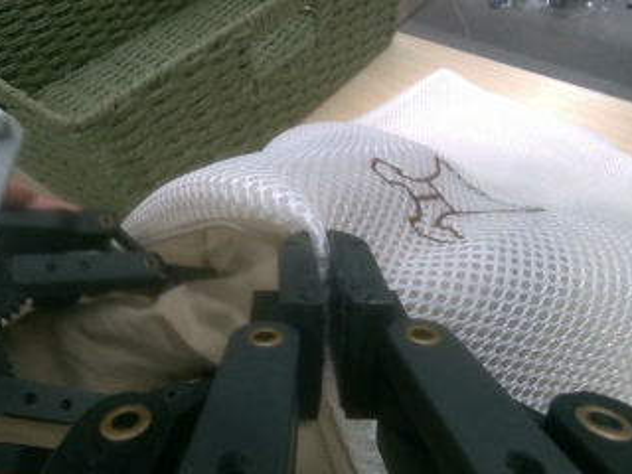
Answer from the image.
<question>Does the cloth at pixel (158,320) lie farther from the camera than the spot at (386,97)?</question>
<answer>no</answer>
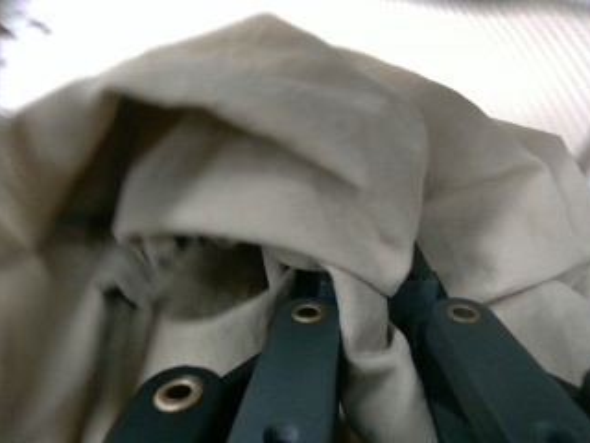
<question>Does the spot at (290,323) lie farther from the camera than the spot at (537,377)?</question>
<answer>yes</answer>
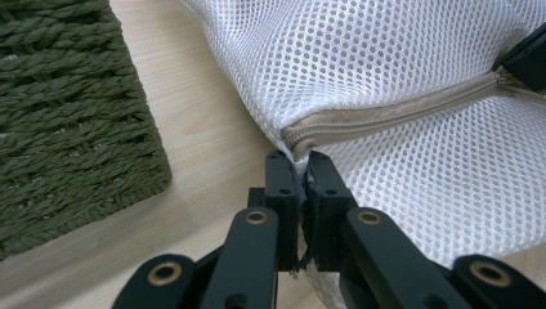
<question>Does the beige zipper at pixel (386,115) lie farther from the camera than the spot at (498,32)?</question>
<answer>no</answer>
